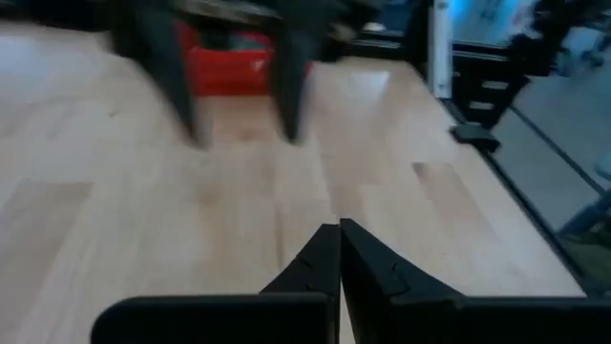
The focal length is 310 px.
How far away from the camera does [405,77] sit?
0.460m

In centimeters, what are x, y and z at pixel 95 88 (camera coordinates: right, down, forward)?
(-22.4, -9.3, 32.3)

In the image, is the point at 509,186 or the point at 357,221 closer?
the point at 357,221

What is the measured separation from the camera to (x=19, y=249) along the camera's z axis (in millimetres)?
190

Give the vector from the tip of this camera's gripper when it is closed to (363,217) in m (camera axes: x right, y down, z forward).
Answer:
(0.035, 0.014, 0.143)

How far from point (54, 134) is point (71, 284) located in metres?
0.155

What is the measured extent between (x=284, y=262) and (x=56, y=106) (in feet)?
0.885

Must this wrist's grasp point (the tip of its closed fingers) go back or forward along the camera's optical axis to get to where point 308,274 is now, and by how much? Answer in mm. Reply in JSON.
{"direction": "back", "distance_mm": 43}

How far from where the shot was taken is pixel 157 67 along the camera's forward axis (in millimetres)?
130

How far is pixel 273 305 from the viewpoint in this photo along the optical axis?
1.39 inches

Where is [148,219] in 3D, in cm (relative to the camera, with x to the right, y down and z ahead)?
(-11.4, 3.1, 22.0)

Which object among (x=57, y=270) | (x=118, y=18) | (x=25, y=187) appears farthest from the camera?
(x=25, y=187)

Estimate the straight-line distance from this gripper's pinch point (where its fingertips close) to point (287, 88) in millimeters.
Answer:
74

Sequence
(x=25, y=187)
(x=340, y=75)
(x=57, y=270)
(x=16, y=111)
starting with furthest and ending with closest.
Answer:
(x=340, y=75) > (x=16, y=111) > (x=25, y=187) > (x=57, y=270)

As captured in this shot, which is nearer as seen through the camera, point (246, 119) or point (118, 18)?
point (118, 18)

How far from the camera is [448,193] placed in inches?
11.39

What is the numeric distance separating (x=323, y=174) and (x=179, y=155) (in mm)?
128

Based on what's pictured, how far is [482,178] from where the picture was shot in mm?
314

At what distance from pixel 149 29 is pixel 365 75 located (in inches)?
14.16

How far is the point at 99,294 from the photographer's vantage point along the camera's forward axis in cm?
17.9

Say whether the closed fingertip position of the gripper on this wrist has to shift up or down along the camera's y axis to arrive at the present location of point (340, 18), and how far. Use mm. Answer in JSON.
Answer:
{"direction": "up", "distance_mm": 116}

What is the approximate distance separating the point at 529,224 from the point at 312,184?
0.199m

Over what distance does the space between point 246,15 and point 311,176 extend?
14.5 cm

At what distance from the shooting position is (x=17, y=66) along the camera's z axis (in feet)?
1.084

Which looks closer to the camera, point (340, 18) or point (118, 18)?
point (118, 18)

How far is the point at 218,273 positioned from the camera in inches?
7.84

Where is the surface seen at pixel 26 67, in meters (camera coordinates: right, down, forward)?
(-0.305, -0.118, 0.331)
